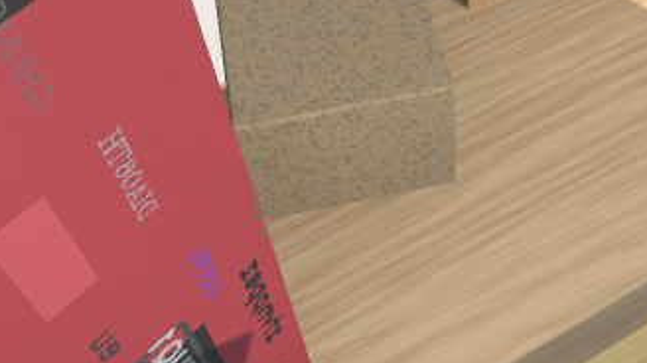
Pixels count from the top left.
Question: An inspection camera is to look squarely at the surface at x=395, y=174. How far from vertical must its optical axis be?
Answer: 90 degrees

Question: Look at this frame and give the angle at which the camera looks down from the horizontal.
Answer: 55 degrees

